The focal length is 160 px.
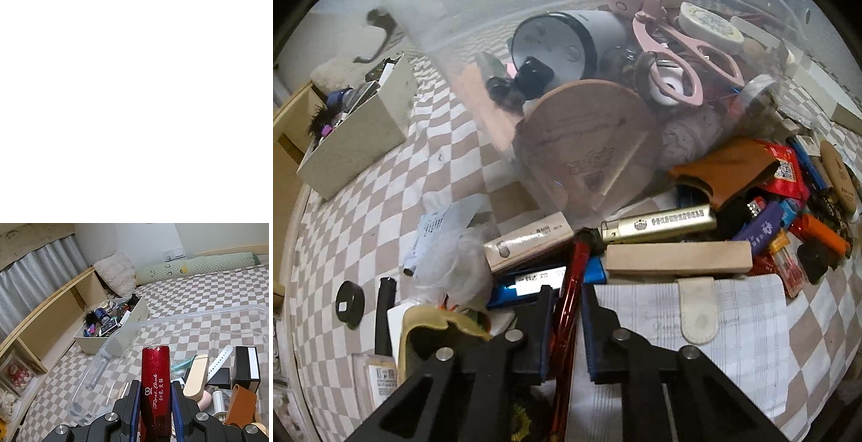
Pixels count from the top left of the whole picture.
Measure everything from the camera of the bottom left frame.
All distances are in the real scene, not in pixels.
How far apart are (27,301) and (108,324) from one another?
29.25 inches

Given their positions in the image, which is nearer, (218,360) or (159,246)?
(218,360)

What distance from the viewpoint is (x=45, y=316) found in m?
1.01

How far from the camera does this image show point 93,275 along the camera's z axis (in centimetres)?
109.1

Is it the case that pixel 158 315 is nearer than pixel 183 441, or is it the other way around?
pixel 183 441

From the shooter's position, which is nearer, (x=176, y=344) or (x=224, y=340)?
(x=224, y=340)

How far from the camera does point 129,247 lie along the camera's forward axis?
3.936 ft

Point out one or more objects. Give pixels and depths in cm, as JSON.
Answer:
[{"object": "red glittery lighter", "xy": [155, 389], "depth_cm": 10.4}, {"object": "black-and-white box", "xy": [247, 369], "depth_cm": 24.4}]

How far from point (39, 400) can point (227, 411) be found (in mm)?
749

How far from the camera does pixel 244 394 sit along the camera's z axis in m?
0.21

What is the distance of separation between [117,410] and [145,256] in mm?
1298

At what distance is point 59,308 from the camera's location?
1112 mm

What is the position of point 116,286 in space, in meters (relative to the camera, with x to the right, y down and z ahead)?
(-0.128, -0.323, 1.114)

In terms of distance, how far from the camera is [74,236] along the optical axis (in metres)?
1.28

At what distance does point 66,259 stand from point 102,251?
324mm

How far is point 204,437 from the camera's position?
2.32 inches

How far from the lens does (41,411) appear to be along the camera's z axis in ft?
1.84

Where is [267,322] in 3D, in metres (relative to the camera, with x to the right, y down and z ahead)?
(0.234, -0.023, 0.222)
